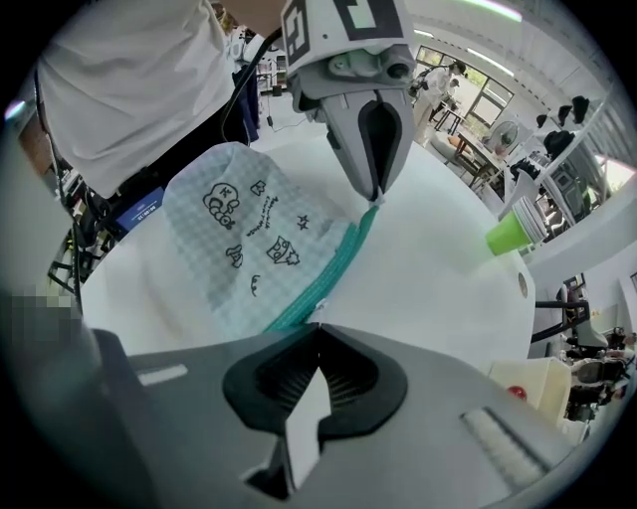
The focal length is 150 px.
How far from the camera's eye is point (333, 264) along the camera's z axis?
0.126 meters

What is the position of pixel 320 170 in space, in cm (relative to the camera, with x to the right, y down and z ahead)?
(-0.1, -11.0, 19.3)

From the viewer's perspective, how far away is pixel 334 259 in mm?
128

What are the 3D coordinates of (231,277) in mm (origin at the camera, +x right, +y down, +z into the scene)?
(-80, 25, 119)

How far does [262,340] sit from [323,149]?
0.261 metres

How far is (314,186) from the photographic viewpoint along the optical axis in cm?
17.8

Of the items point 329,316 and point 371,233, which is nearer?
point 329,316

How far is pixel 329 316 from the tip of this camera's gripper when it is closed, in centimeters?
2.3

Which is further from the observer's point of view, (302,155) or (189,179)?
(302,155)

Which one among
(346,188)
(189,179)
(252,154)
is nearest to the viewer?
(189,179)

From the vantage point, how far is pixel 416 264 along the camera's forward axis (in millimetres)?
155

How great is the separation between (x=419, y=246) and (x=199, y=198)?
24.7 cm

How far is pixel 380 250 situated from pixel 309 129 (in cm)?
185.4

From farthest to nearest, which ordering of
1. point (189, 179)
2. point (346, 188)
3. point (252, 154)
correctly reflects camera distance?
point (346, 188) → point (252, 154) → point (189, 179)

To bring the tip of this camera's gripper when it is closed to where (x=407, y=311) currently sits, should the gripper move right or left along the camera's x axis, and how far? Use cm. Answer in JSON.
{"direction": "right", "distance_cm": 9.3}

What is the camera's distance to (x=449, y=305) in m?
0.137

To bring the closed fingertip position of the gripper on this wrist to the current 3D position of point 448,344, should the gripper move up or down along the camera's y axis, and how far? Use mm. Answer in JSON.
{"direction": "down", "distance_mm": 52}

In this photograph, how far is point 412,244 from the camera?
0.166m

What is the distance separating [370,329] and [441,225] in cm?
18.5

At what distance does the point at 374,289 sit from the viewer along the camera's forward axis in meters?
0.138

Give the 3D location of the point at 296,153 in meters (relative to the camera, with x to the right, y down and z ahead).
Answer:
(-0.039, -0.148, 0.205)

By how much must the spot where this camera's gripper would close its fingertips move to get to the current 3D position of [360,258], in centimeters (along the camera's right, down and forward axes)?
(4.7, -4.4, 4.4)

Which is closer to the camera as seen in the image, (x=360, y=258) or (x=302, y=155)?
(x=360, y=258)

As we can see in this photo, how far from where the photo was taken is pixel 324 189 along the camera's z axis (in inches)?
7.02

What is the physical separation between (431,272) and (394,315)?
73 mm

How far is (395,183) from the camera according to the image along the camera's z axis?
0.210 m

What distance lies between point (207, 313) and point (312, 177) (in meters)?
0.193
